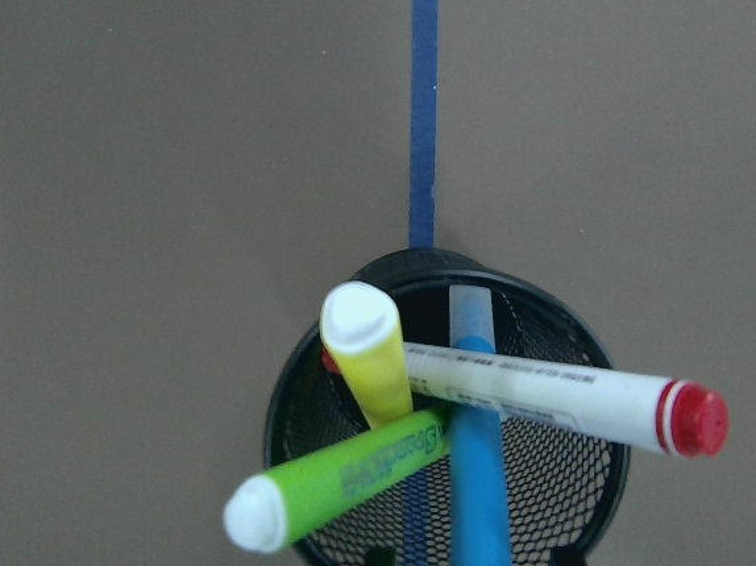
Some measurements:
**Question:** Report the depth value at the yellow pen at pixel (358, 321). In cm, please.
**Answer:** It's 12.2 cm away.

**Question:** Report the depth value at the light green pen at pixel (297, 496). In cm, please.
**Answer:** It's 12.6 cm away.

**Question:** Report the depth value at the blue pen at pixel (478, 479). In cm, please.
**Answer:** It's 15.6 cm away.

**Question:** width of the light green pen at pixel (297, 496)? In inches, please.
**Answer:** Roughly 0.6 in.

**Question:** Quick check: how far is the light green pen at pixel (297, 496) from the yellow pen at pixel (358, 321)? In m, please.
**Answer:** About 0.039 m apart.

